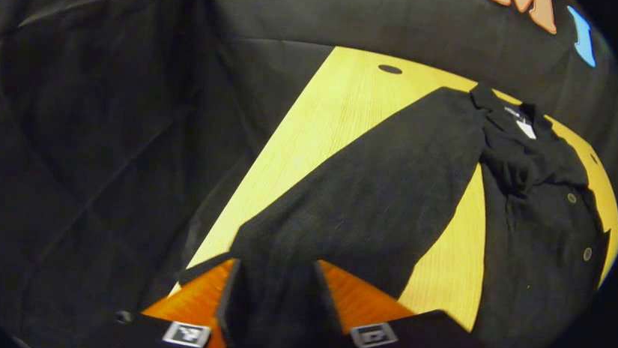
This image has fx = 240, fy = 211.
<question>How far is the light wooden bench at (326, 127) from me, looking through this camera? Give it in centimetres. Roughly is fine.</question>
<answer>25 centimetres</answer>
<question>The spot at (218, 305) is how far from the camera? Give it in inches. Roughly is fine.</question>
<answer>3 inches</answer>
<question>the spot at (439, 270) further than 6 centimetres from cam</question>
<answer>yes</answer>
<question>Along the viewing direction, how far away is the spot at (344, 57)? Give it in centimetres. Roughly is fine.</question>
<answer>46 centimetres</answer>
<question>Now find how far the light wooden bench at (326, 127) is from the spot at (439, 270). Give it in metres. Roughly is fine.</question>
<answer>0.19 metres</answer>
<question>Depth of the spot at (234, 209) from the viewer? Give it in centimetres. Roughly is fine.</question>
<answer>17 centimetres</answer>
